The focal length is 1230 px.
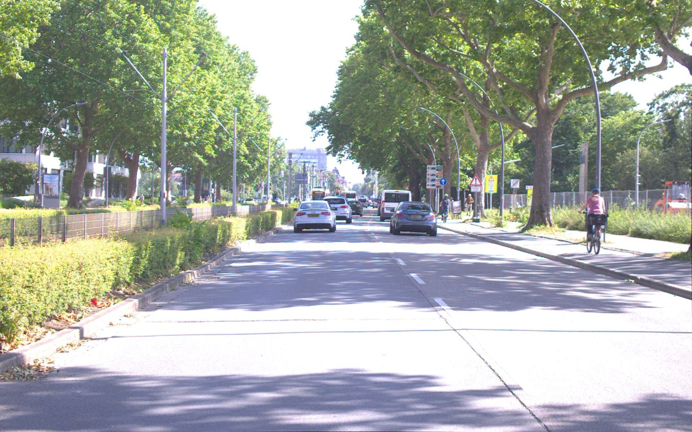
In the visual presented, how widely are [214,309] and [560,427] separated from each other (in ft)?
31.5

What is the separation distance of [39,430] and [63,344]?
403 centimetres

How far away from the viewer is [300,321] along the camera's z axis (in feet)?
51.3

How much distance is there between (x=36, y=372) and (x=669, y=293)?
1355cm

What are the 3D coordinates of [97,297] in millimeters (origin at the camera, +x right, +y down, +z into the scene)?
(-2989, 1034, 15008)

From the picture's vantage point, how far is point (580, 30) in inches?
1729

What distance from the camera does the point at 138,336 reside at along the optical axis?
13998 millimetres

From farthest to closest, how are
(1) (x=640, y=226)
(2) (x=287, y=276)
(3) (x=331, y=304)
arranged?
(1) (x=640, y=226) > (2) (x=287, y=276) > (3) (x=331, y=304)

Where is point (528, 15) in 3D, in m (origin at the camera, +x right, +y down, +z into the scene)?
(6.88, -7.25, 45.91)

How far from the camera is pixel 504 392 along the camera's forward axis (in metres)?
9.78

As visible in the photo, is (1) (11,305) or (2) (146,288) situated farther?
(2) (146,288)

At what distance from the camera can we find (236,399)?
31.4 feet

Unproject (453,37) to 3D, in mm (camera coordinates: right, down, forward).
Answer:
(5047, -7911, 56534)

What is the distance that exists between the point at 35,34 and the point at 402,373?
160ft

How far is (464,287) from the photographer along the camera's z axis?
21.5 meters

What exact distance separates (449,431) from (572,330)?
7.01 metres

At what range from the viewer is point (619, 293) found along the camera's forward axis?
69.6ft

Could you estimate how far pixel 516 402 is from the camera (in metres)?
9.30

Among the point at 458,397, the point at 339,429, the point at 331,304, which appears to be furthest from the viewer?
the point at 331,304

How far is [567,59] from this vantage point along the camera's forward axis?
50166mm

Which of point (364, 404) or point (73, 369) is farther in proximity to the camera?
point (73, 369)

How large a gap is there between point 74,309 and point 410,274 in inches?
463

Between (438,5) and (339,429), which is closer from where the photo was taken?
(339,429)
